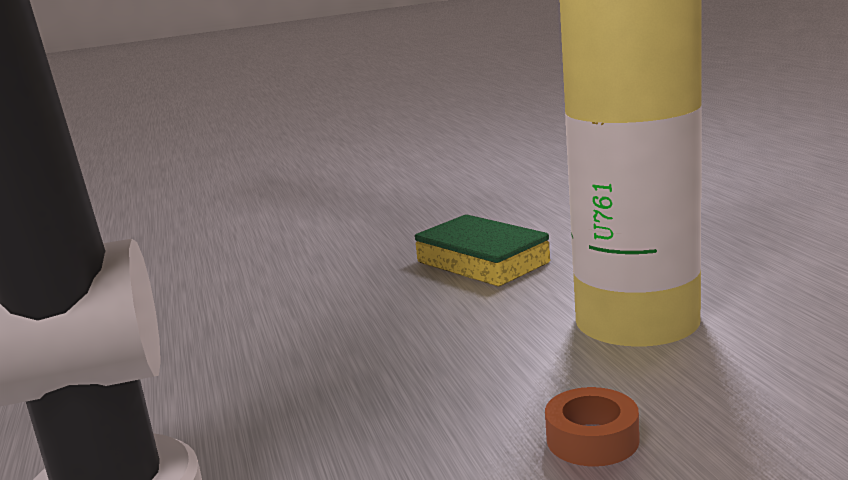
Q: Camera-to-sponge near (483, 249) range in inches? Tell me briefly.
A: About 28.2 inches from the camera.
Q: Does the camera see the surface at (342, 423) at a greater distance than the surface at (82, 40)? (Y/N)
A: N.
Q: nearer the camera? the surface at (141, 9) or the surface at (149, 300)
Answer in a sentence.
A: The closer one is the surface at (149, 300).
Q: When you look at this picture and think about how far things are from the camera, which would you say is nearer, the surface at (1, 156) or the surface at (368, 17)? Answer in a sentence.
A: The surface at (1, 156) is nearer the lens.
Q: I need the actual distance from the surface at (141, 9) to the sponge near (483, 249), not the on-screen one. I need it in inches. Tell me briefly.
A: Looks like 116.2 inches.
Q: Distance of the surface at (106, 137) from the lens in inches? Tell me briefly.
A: 59.6 inches or so.
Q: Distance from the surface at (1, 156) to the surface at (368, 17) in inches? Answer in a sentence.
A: It comes to 119.0 inches.
